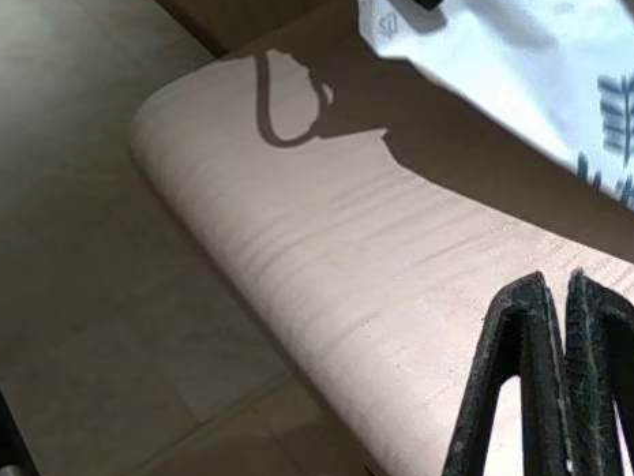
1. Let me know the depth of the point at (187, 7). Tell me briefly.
Approximately 229 centimeters.
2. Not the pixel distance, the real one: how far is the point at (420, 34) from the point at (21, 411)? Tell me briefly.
approx 139 centimeters
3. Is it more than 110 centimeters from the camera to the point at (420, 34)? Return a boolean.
False
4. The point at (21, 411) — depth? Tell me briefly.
Around 166 centimeters.
